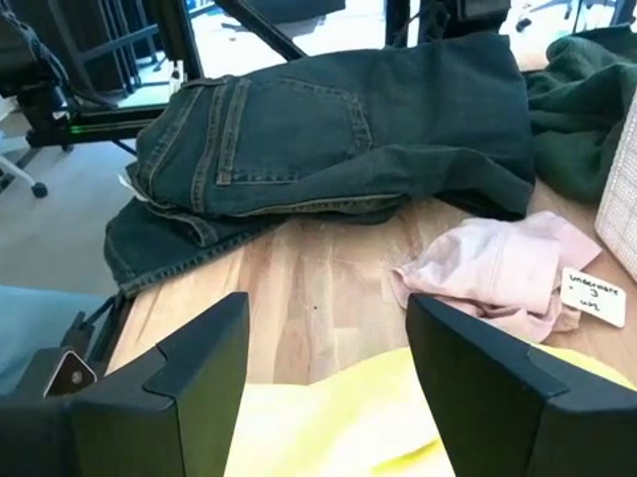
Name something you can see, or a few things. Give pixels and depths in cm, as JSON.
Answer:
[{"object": "white label", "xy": [592, 294], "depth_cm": 34.3}]

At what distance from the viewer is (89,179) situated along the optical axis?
6.249 feet

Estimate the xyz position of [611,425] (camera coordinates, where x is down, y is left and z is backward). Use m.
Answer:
(0.021, -0.033, -0.050)

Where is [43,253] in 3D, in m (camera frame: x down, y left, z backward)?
(0.057, 1.035, -1.551)

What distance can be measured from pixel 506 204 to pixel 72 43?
2656mm

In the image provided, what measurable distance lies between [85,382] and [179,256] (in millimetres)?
148

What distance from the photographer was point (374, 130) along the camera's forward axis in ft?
1.565

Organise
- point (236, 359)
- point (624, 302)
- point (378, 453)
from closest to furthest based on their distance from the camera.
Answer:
point (236, 359) < point (378, 453) < point (624, 302)

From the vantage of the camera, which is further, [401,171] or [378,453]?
[401,171]

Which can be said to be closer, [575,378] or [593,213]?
[575,378]

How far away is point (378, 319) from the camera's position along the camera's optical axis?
14.19 inches

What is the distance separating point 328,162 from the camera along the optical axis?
45.3 cm

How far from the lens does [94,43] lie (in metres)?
2.494

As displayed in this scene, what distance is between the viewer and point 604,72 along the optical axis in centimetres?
41.7

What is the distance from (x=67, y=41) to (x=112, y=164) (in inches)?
34.10

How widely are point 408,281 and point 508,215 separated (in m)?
0.134

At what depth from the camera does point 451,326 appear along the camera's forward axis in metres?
0.086

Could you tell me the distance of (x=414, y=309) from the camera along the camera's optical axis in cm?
10.3
